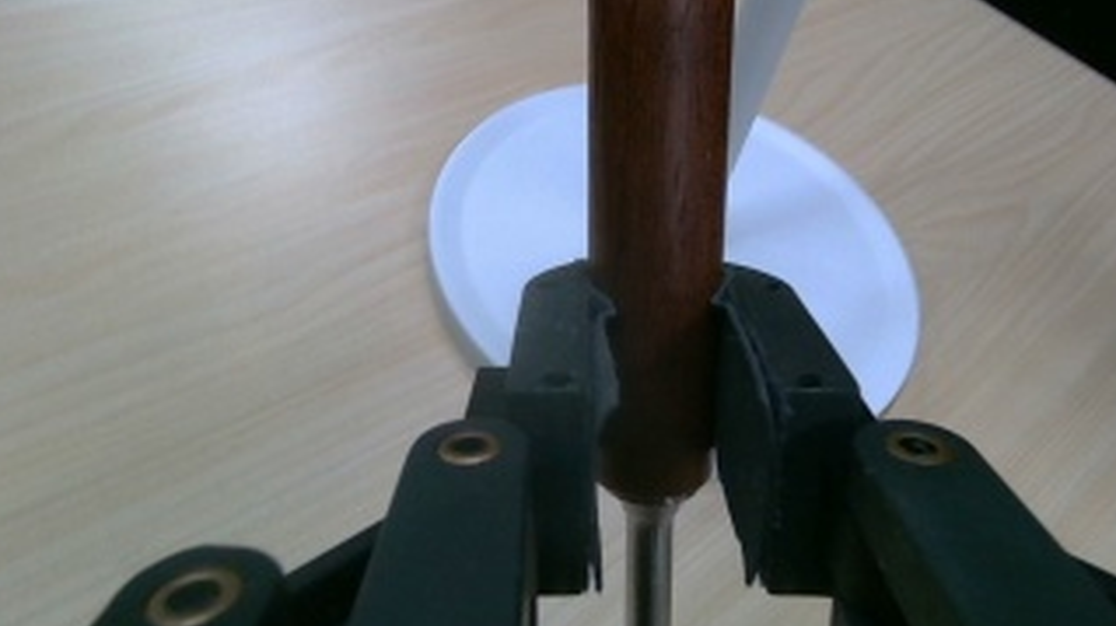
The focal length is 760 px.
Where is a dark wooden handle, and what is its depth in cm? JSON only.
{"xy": [655, 176], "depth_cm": 8.8}
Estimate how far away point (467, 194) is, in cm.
31.3
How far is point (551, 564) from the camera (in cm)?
7.6
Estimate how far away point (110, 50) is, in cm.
34.7
